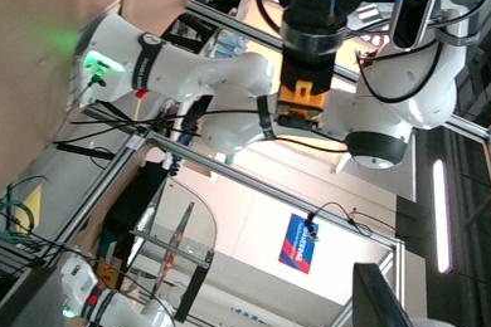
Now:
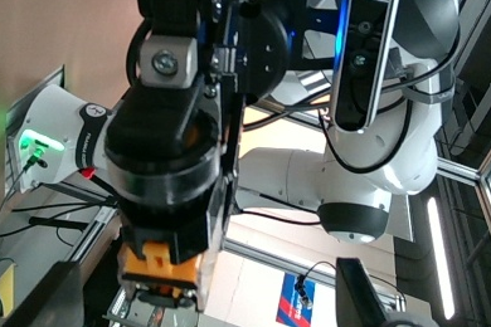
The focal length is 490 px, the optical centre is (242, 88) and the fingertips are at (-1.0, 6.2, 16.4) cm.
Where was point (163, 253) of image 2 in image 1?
[307, 86]
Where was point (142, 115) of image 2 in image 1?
[309, 2]
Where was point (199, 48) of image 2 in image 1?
out of view
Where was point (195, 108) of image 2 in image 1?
[332, 4]
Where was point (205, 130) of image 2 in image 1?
[338, 17]
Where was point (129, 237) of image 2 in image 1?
[286, 75]
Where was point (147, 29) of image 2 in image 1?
out of view
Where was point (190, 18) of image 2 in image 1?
out of view
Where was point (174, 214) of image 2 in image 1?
[318, 62]
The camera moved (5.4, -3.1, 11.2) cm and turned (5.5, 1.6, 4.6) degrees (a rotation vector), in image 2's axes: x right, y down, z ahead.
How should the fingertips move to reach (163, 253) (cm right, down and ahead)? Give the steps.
Same point in image 1: (307, 86)
Lens distortion: small
Corrected for the turn = (307, 86) rotated by (-5.5, -1.6, -4.6) degrees = (295, 128)
Disparity in x = 295 - 163 = 132 px
Pixels from centre = 295 - 242 = 53 px
Depth = (focal length · move right - pixels from centre · move ahead) / disparity = (490 · 5.4 - 53 · 11.2) / 132 = (2646 - 593.6) / 132 = 2052.4 / 132 = 15.5 cm
Right of the camera = (x - centre x) · depth / focal length = (163 - 242) · 15.5 / 490 = -2.5 cm
Down from the camera = (y - centre y) · depth / focal length = (253 - 88) · 15.5 / 490 = 5.2 cm
Offset = (right, down, depth) - fingertips = (-2.5, 5.2, 15.5) - (-1.0, 6.2, 16.4) = (-1.5, -1.0, -0.9) cm
Between the fingers? maybe
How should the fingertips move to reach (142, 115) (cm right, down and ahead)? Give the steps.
Same point in image 1: (309, 2)
Lens distortion: small
Corrected for the turn = (309, 2) rotated by (-5.5, -1.6, -4.6) degrees = (289, 46)
Disparity in x = 289 - 142 = 147 px
Pixels from centre = 289 - 242 = 47 px
Depth = (focal length · move right - pixels from centre · move ahead) / disparity = (490 · 5.4 - 47 · 11.2) / 147 = (2646 - 526.4) / 147 = 2119.6 / 147 = 14.4 cm
Right of the camera = (x - centre x) · depth / focal length = (142 - 242) · 14.4 / 490 = -2.9 cm
Down from the camera = (y - centre y) · depth / focal length = (115 - 88) · 14.4 / 490 = 0.8 cm
Offset = (right, down, depth) - fingertips = (-2.9, 0.8, 14.4) - (-1.0, 6.2, 16.4) = (-1.9, -5.4, -2.0) cm
Between the fingers? no
